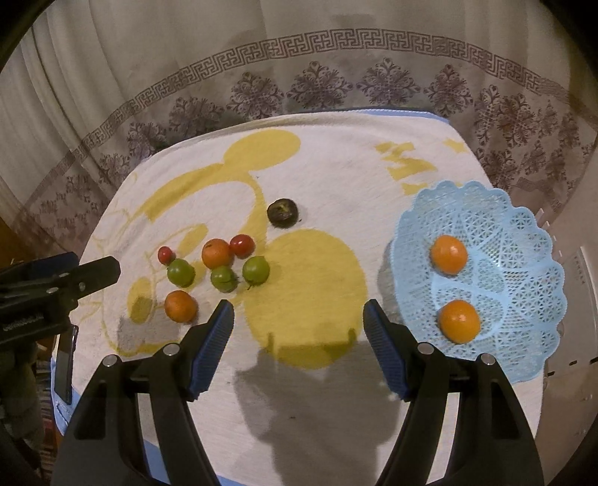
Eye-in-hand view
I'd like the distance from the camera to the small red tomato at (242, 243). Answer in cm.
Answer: 26.2 cm.
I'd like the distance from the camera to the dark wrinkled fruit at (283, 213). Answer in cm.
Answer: 27.3 cm.
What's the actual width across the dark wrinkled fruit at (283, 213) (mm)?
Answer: 38 mm.
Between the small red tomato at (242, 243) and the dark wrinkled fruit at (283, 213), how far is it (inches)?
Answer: 2.4 in.
